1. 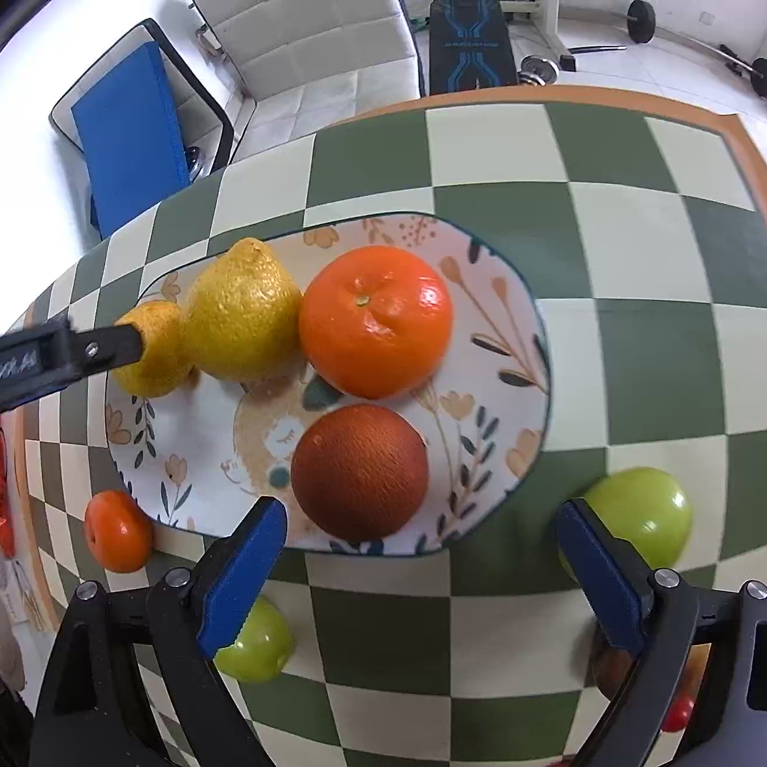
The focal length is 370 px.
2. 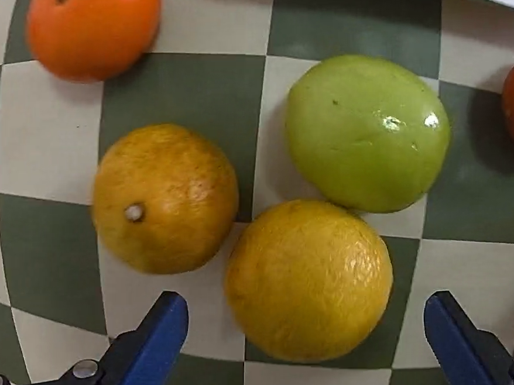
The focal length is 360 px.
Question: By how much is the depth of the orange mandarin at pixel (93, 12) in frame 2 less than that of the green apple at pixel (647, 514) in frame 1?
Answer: 0.8 inches

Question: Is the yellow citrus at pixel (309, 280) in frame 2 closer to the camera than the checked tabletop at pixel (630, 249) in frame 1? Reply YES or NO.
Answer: YES

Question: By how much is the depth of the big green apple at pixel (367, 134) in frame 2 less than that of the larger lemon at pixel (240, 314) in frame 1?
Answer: 1.4 inches

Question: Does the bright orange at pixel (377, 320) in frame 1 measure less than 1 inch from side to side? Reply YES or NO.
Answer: NO

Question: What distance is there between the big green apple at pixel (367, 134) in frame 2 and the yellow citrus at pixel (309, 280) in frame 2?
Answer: 1.7 inches

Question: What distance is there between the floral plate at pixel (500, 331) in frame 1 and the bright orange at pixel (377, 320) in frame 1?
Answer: 2.3 inches

